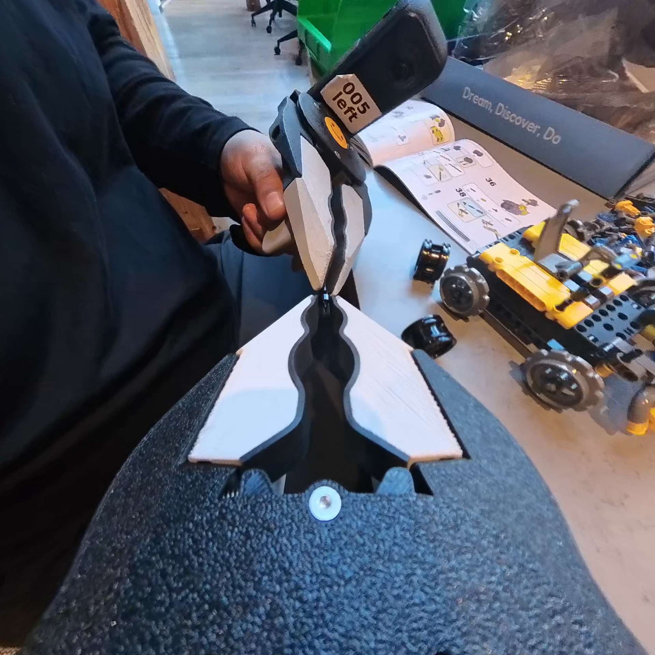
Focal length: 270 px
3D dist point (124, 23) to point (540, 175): 84.7 cm
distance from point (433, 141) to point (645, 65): 24.2 cm
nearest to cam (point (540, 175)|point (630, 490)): point (630, 490)
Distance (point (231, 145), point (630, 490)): 35.8 cm
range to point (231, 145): 23.0 cm
